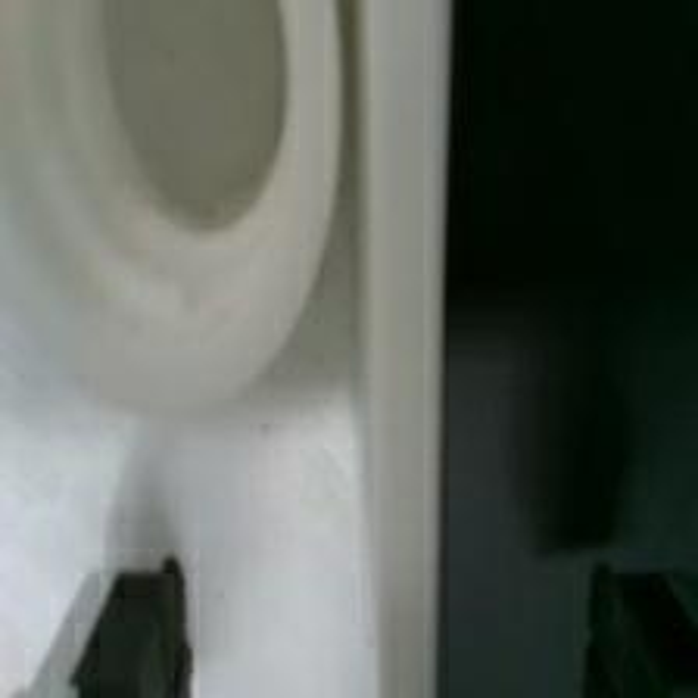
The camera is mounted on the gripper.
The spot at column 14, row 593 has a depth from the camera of 10 cm.
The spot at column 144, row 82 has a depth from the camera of 8 cm.
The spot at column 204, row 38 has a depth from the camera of 8 cm.
